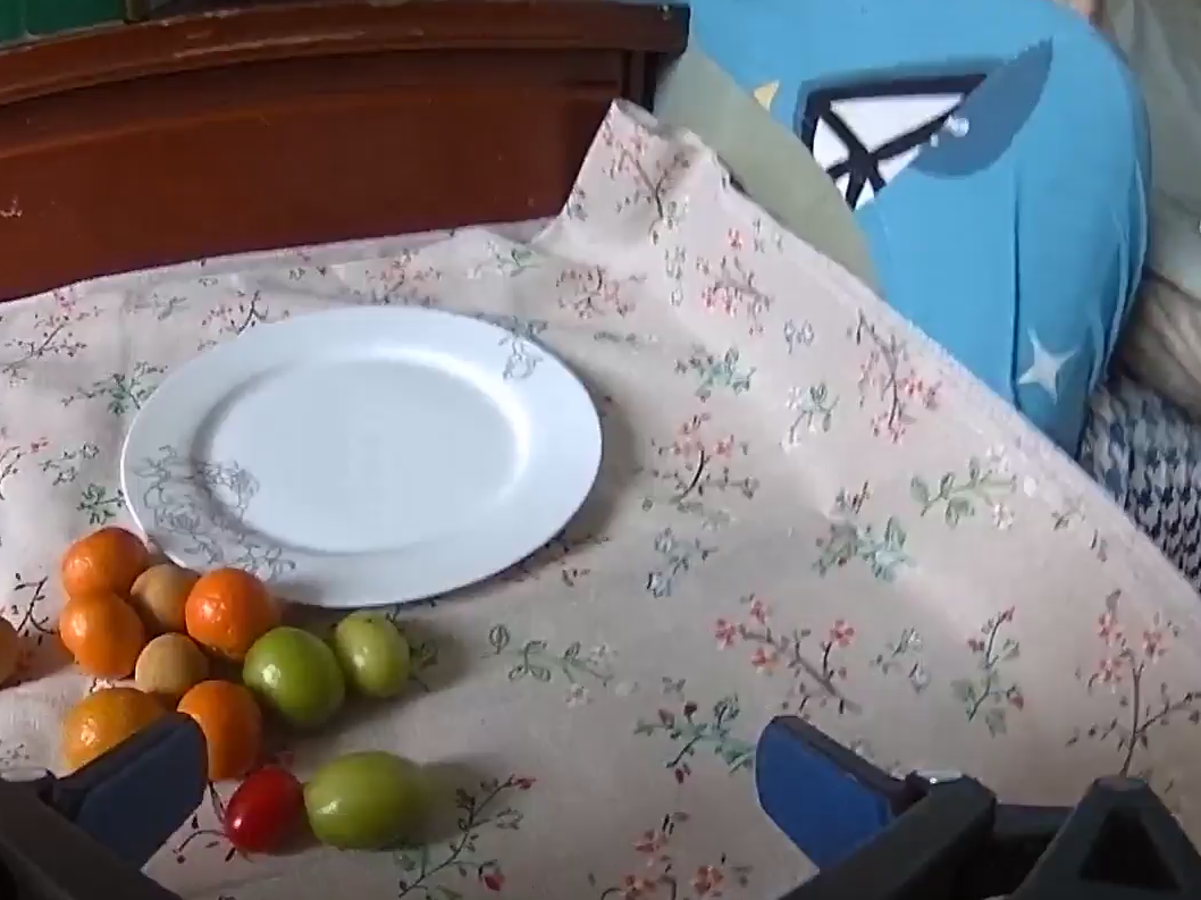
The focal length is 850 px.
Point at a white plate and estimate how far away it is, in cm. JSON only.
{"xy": [369, 352], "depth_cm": 41.8}
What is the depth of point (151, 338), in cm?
43.4
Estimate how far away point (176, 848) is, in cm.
22.8
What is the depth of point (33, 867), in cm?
6.7
